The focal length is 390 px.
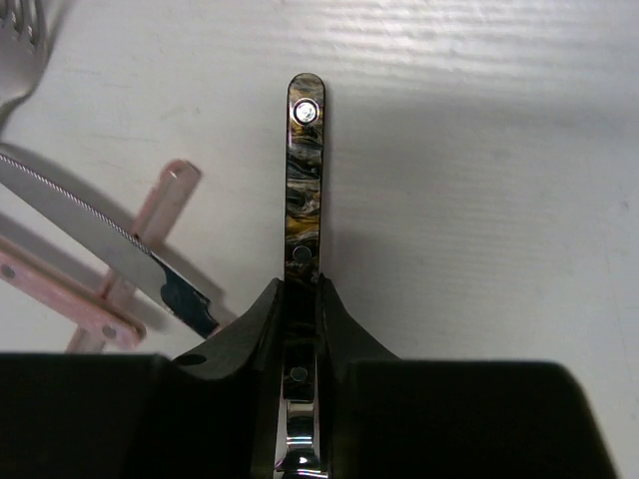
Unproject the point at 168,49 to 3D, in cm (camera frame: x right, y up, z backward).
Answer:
(-5.2, 6.7, -13.3)

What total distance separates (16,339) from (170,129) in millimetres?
144

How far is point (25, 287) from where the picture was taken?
0.527ft

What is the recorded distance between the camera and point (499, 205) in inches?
5.09

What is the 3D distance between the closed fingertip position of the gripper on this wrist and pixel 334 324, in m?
0.051

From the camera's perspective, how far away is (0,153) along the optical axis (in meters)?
0.160

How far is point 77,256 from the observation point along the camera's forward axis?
17.1 cm

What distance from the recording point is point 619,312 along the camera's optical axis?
5.26 inches

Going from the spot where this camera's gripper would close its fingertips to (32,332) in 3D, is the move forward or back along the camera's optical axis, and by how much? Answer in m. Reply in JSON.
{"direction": "forward", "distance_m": 0.043}

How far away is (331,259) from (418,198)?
3.9cm

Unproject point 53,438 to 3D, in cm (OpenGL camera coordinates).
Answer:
(-2.1, -1.5, -3.0)

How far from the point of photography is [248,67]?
13.0cm

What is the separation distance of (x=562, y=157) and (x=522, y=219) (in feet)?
0.073

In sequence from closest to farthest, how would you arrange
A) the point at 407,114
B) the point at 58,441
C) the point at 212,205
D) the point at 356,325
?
the point at 58,441, the point at 356,325, the point at 407,114, the point at 212,205

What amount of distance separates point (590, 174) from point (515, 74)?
39mm

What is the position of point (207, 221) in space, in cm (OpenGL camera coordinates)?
(-4.4, 1.0, -15.2)

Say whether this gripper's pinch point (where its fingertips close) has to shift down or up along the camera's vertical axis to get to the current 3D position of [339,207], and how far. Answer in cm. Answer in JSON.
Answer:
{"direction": "up", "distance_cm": 3.0}

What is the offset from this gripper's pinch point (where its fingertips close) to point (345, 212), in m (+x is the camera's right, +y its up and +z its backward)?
(0.016, 0.029, 0.009)

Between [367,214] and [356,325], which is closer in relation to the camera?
[356,325]

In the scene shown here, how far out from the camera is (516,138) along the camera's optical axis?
12.2cm

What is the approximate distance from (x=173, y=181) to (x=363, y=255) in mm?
78

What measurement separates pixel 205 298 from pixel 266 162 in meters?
0.059

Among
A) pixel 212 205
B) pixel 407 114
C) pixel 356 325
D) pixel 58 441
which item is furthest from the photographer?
pixel 212 205

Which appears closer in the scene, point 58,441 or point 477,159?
point 58,441

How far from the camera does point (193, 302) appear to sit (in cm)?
15.3

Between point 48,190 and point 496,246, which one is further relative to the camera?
point 48,190

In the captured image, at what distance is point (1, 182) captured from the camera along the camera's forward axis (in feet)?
0.534
